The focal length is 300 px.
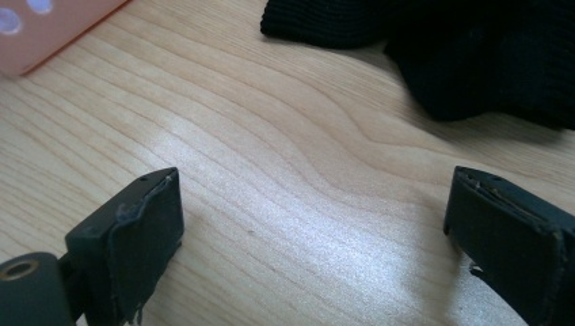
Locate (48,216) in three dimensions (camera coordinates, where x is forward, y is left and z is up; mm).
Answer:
(104, 85, -19)

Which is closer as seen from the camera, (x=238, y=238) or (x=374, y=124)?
(x=238, y=238)

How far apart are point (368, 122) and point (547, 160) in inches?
2.70

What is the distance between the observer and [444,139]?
0.382 feet

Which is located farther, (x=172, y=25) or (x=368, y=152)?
(x=172, y=25)

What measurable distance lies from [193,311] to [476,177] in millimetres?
90

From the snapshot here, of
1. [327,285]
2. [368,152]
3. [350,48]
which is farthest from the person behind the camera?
[350,48]

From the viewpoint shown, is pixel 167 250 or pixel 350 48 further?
pixel 350 48

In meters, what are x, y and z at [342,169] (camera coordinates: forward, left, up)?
(0.111, -0.021, -0.002)

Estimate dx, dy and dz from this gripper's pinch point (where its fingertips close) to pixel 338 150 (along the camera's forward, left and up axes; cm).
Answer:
(0.3, -1.1, 1.1)

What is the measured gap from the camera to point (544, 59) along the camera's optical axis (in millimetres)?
102

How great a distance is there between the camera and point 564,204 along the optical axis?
10.4 cm

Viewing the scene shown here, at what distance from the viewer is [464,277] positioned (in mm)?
93

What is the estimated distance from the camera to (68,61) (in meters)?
0.137

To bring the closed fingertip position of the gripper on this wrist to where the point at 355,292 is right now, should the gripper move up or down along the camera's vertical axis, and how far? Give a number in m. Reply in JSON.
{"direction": "down", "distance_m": 0.034}

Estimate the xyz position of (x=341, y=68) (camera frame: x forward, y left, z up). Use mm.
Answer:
(134, -25, 43)

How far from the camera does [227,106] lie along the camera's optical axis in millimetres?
125

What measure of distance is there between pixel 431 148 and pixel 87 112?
0.143 m

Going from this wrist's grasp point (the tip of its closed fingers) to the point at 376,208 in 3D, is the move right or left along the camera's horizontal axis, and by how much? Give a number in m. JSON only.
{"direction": "right", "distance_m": 0.023}

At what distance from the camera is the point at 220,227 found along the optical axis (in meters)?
0.102

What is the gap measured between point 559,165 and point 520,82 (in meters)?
0.037

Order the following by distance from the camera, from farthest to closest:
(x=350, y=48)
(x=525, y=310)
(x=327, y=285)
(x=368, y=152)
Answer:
(x=350, y=48), (x=368, y=152), (x=327, y=285), (x=525, y=310)

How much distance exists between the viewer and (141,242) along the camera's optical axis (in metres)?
0.067

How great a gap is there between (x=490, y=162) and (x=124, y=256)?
12.4cm

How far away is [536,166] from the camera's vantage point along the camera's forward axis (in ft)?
0.363

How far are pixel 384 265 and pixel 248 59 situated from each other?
0.104m

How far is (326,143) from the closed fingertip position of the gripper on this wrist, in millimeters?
16
